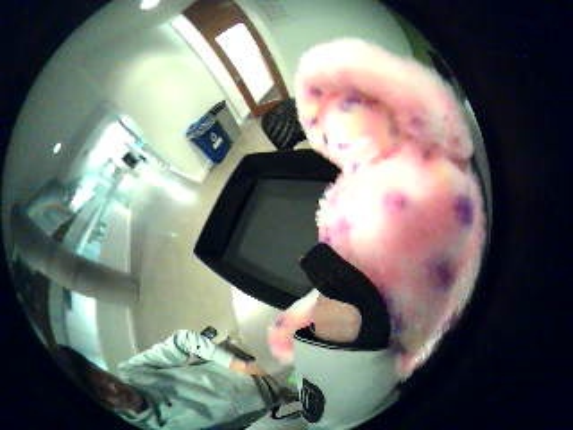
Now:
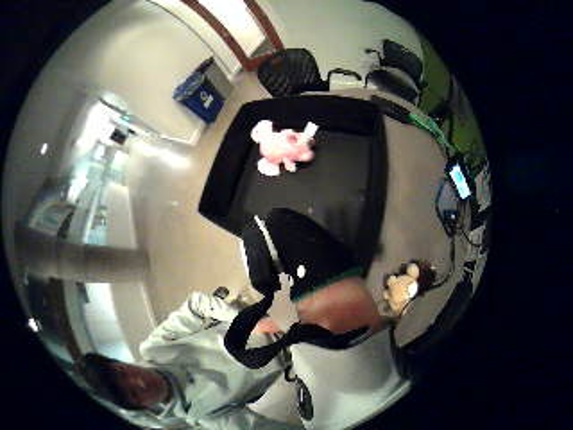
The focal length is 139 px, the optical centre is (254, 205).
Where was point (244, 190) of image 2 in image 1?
[242, 233]
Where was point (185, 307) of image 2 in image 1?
[170, 341]
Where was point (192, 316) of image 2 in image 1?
[176, 350]
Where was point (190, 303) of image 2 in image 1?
[176, 338]
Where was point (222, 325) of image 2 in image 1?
[209, 364]
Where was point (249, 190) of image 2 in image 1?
[247, 234]
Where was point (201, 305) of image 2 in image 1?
[187, 342]
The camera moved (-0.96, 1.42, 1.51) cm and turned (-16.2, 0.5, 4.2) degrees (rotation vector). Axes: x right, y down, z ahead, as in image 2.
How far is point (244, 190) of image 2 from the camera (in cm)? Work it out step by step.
In image 1: (242, 233)
Lens distortion: small
Without the rotation = (242, 233) rotated by (16.2, -0.5, -4.2) degrees = (242, 194)
Shift in y = 194 − 190 = 4 px, too small to triangulate
Estimated depth ≈ 45.3 cm
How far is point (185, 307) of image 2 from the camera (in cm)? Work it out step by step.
In image 1: (170, 341)
Lens distortion: too large to triangulate
Estimated depth ≈ 46.4 cm
